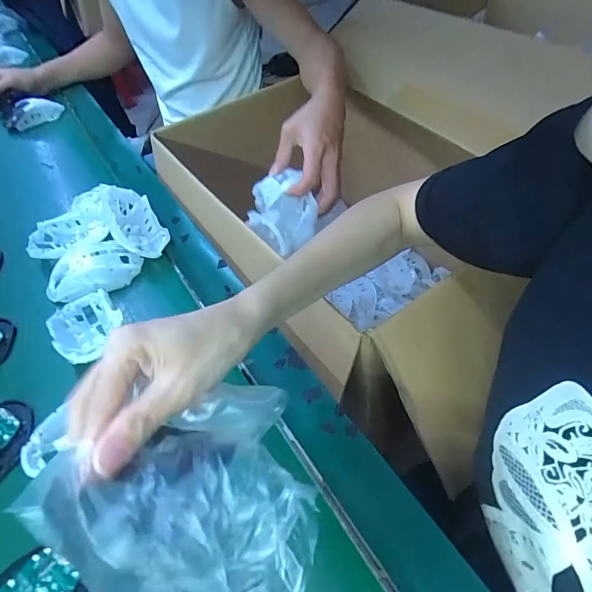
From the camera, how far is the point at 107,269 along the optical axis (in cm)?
47.0

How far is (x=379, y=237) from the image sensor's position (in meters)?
0.347

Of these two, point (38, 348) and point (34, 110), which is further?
point (34, 110)

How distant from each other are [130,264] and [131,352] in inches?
11.61

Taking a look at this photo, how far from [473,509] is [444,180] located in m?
0.291

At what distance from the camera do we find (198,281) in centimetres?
48.3

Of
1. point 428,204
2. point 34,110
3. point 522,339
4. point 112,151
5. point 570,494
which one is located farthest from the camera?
point 34,110

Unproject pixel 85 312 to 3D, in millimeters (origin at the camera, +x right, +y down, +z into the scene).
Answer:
(-238, 19, 455)

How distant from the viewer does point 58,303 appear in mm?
468

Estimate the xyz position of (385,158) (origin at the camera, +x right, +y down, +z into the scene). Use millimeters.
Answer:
(137, -210, 614)

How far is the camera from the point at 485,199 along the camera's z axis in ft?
0.915

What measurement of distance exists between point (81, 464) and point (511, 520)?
0.243 m

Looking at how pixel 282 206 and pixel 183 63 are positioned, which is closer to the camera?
pixel 282 206

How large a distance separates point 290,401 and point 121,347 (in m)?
0.187

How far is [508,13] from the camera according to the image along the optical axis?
0.805 metres

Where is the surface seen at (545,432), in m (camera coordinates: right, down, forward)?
(0.133, 0.073, 0.214)

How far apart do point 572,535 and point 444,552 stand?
0.107 meters

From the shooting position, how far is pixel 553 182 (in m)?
0.240

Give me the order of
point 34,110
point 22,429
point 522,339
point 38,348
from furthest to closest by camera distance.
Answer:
point 34,110 → point 38,348 → point 22,429 → point 522,339

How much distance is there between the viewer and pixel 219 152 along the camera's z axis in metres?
0.718

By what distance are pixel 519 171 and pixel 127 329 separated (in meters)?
0.266

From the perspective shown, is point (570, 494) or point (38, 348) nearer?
point (570, 494)

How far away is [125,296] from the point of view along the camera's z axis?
479 mm
